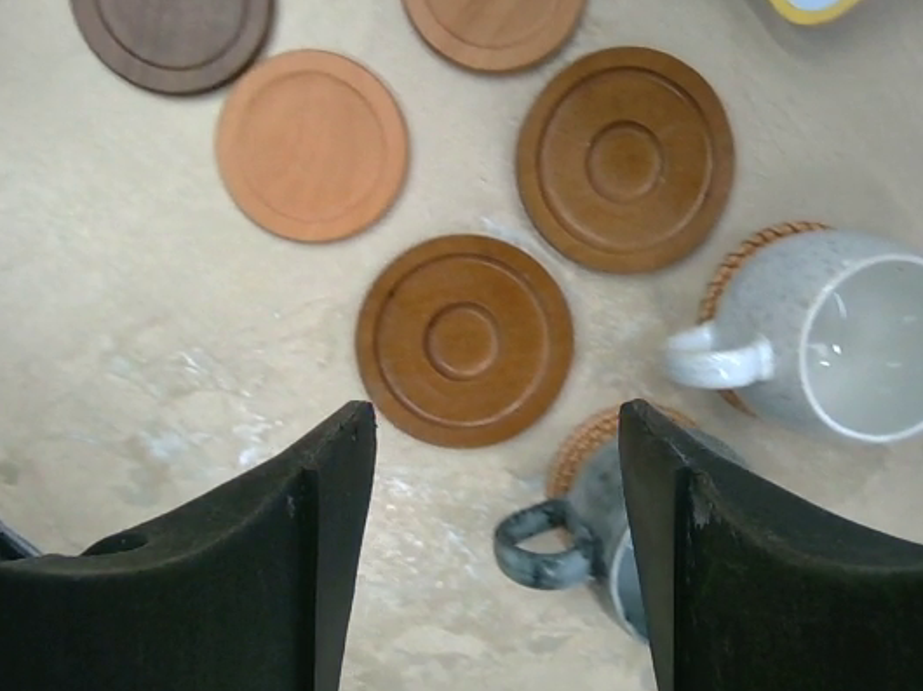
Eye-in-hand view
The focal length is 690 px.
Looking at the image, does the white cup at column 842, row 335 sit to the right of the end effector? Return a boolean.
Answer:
True
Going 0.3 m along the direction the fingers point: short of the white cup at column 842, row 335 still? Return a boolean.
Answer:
False
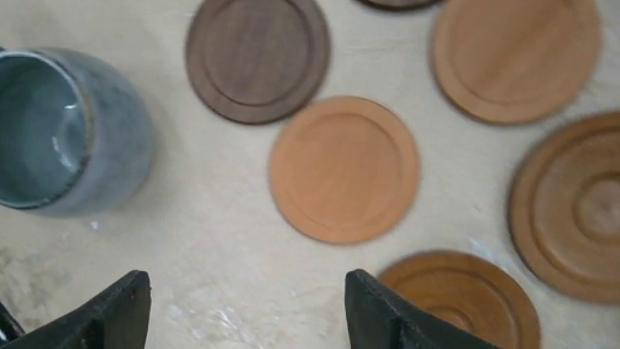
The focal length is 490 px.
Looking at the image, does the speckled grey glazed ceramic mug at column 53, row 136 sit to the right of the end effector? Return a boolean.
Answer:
False
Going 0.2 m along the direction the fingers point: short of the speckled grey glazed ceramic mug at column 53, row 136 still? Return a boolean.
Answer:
False
